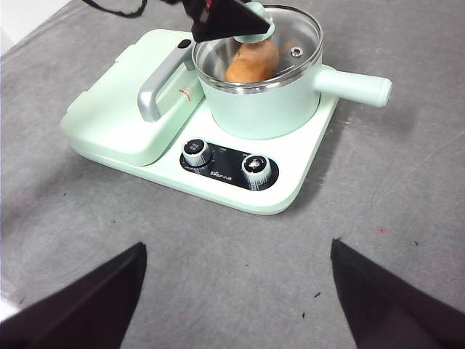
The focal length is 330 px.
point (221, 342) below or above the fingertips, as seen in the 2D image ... below
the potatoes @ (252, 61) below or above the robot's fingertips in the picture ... above
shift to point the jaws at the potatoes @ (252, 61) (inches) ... right: 1 / up: 2
